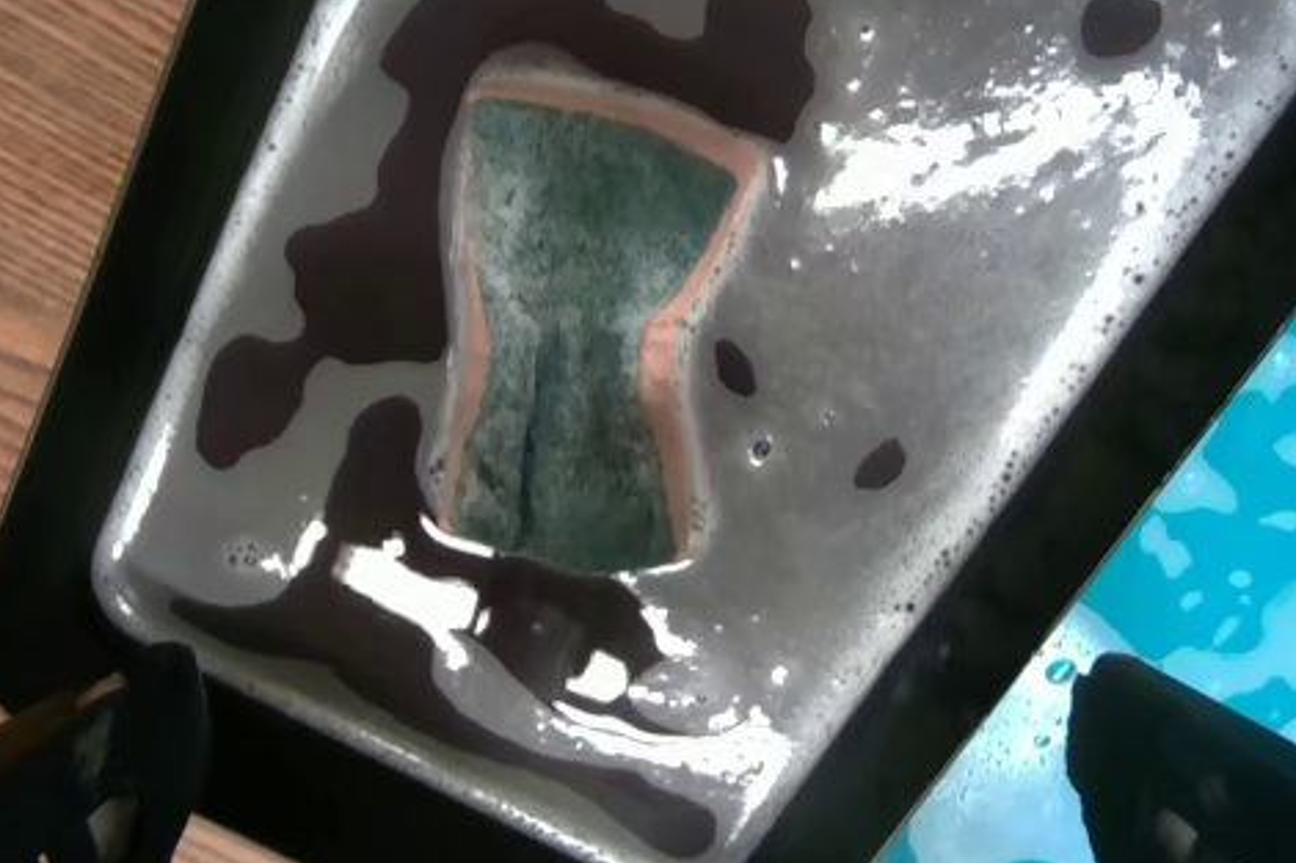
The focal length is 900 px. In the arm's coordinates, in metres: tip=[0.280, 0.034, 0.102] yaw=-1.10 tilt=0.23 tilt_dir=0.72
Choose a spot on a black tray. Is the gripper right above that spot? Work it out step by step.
Black tray: at (665, 803)
Going straight down, the gripper lands at: (662, 453)
Error right in the image: about 0.002 m
Error up in the image: about -0.098 m
Image right, in the arm's axes = (cos(yaw), sin(yaw)) = (cos(-1.10), sin(-1.10)) = (0.454, -0.891)
Image up, in the arm's axes = (-sin(yaw), cos(yaw)) = (0.891, 0.454)
Move = error right * image right + error up * image up = 0.002 * (0.454, -0.891) + (-0.098) * (0.891, 0.454) = (-0.086, -0.046) m
Target = tip + move = (0.280, 0.034) + (-0.086, -0.046) = (0.194, -0.012) m
Distance to move = sqrt((-0.086)^2 + (-0.046)^2) = 0.098 m
Lined up (within 0.02 m)? 0.098 >= 0.02, so no
